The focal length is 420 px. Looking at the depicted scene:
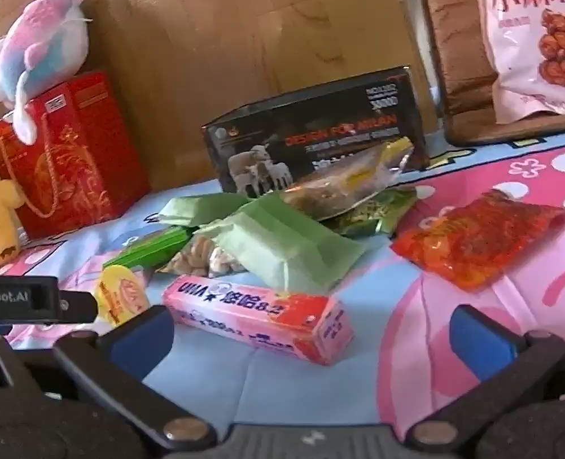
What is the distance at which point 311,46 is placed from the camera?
47.0cm

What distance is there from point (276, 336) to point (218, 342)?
0.05 meters

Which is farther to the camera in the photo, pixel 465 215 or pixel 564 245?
pixel 465 215

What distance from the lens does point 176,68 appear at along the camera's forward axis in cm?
52.3

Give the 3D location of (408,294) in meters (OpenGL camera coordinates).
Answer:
(0.062, -0.032, -0.198)

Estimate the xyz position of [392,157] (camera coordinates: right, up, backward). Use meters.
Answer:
(0.074, 0.049, -0.277)

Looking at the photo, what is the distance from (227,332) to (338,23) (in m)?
0.39

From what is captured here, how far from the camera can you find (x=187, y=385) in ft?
0.63

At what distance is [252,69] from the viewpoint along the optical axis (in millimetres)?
502

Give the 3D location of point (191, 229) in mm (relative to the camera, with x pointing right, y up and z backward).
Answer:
(-70, 0, -315)

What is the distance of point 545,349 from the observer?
0.245 ft

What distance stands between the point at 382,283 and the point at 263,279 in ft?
0.21

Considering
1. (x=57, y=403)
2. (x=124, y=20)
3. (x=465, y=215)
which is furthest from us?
(x=124, y=20)

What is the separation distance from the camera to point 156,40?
510 millimetres

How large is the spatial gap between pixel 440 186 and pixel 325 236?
0.384 ft

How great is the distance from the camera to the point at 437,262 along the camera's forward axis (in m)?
0.20

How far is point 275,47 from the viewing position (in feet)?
1.57

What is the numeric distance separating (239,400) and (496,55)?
1.257ft

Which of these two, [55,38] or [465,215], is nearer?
[465,215]

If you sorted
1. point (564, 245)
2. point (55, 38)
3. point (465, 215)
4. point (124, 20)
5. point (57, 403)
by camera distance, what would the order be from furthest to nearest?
1. point (124, 20)
2. point (55, 38)
3. point (465, 215)
4. point (564, 245)
5. point (57, 403)

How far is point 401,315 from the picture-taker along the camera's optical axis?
0.615 ft

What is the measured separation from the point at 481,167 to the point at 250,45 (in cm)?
32.4

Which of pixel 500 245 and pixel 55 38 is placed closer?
pixel 500 245
